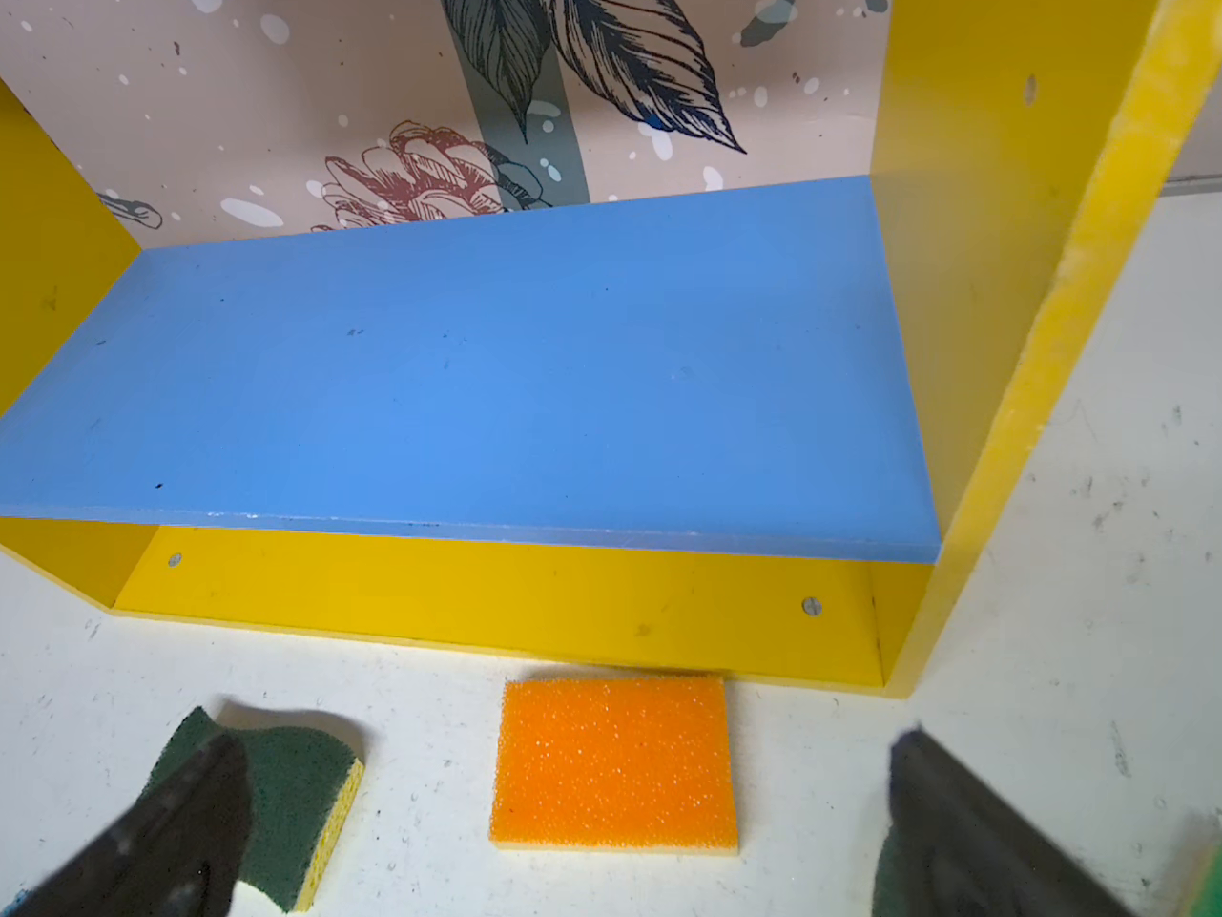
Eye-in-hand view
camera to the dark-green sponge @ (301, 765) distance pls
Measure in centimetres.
33.9
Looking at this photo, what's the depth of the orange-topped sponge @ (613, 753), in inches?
12.3
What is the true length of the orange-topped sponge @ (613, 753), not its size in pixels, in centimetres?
11.2
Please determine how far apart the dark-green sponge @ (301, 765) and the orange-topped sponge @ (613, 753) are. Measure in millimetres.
166
